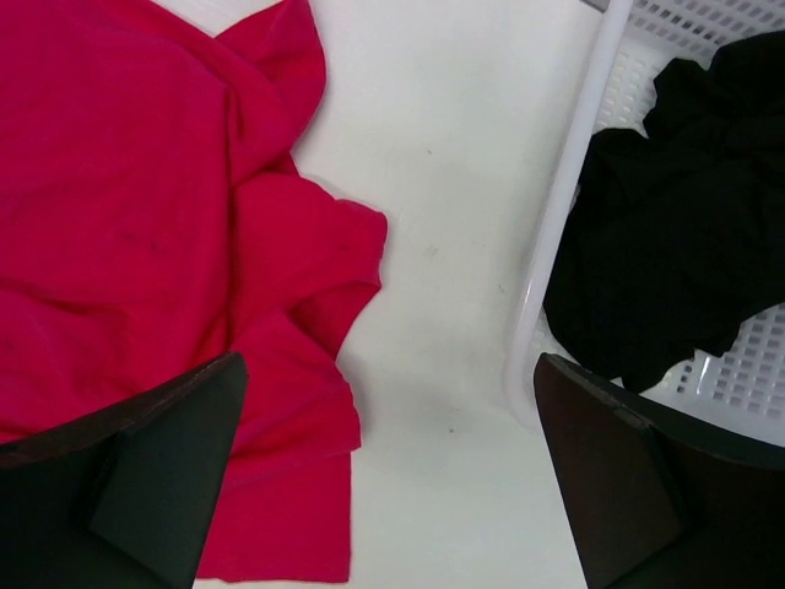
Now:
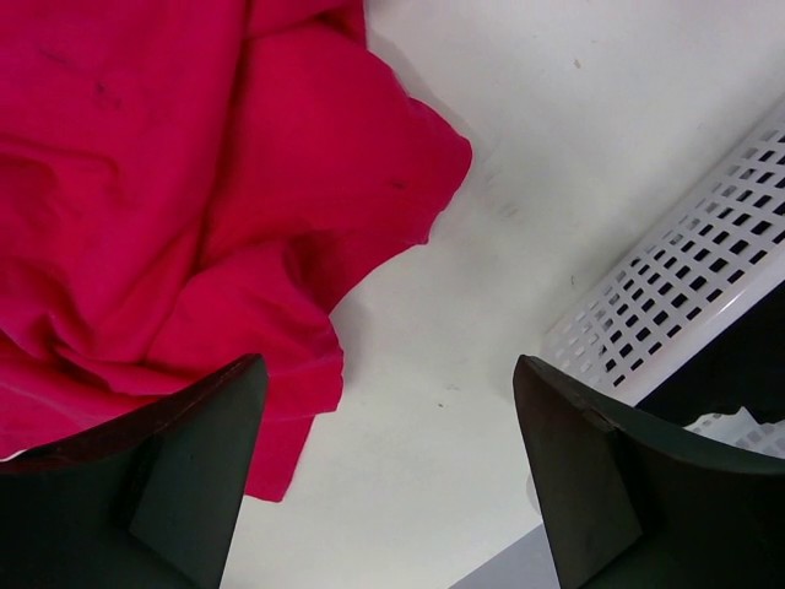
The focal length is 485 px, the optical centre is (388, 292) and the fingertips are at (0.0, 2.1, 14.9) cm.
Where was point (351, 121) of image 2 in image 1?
[303, 217]
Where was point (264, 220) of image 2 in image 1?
[267, 302]
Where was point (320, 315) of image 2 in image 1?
[323, 354]
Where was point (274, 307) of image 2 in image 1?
[287, 351]
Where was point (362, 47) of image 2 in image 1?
[296, 176]
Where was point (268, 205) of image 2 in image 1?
[267, 291]
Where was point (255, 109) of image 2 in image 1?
[245, 229]
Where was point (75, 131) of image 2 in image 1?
[136, 277]
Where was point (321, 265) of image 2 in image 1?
[316, 328]
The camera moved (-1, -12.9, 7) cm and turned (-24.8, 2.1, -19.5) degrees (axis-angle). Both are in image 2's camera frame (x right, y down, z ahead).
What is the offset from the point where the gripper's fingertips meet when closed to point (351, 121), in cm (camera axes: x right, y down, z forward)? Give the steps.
In image 1: (303, 217)
Lens distortion: small
With the camera's turn undone = (303, 217) rotated by (24.8, -2.1, 19.5) degrees = (343, -63)
Disparity in y = -63 - 121 = -184 px
Pixels from centre = -63 - 292 = -355 px
Depth = (focal length × move down - pixels from centre × move ahead) / disparity = (485 × (-12.9) - (-355) × 7) / (-184) = (-6256.5 - (-2485)) / (-184) = -3771.5 / (-184) = 20.5 cm
Right of the camera = (x - centre x) × depth / focal length = (351 - 388) × 20.5 / 485 = -1.6 cm
Down from the camera = (y - centre y) × depth / focal length = (121 - 292) × 20.5 / 485 = -7.2 cm
Offset = (right, down, depth) - fingertips = (-1.6, -7.2, 20.5) - (0.0, 2.1, 14.9) = (-1.6, -9.3, 5.6) cm
Would closing now pinch that exact spot? no
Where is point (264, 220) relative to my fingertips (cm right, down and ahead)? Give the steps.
In image 1: (267, 302)
Lens distortion: small
With the camera's turn undone = (267, 302) rotated by (24.8, -2.1, 19.5) degrees = (276, 31)
Disparity in y = 31 - 220 = -189 px
Pixels from centre = 31 - 292 = -261 px
Depth = (focal length × move down - pixels from centre × move ahead) / disparity = (485 × (-12.9) - (-261) × 7) / (-189) = (-6256.5 - (-1827)) / (-189) = -4429.5 / (-189) = 23.4 cm
Right of the camera = (x - centre x) × depth / focal length = (264 - 388) × 23.4 / 485 = -6.0 cm
Down from the camera = (y - centre y) × depth / focal length = (220 - 292) × 23.4 / 485 = -3.5 cm
Offset = (right, down, depth) - fingertips = (-6.0, -3.5, 23.4) - (0.0, 2.1, 14.9) = (-6.0, -5.6, 8.5) cm
Would closing now pinch that exact spot? no
